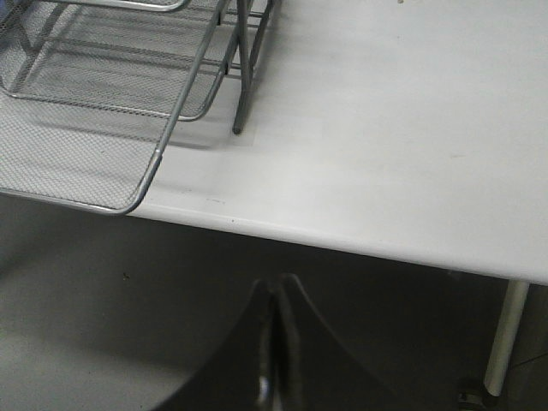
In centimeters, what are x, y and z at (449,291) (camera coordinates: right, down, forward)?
(47.4, 25.5, 112.8)

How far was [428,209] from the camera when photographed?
43.4 centimetres

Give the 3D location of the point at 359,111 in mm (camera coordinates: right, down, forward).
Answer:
(105, -100, 504)

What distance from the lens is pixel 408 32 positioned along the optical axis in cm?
57.4

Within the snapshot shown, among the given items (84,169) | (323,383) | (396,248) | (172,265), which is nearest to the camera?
(323,383)

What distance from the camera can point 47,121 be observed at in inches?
19.68

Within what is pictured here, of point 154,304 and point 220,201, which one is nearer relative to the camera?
point 220,201

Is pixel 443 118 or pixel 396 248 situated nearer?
pixel 396 248

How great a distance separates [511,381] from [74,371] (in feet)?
3.35

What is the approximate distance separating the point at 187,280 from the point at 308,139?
825 millimetres

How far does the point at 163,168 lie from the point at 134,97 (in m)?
0.11

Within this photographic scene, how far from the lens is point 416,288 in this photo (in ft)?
3.74

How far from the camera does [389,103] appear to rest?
0.51m

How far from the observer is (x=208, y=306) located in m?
1.16

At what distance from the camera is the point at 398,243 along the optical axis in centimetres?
41.5

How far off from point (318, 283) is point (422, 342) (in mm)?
296

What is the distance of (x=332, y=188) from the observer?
449 millimetres

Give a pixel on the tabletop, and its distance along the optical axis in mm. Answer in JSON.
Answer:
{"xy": [385, 128], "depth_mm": 490}
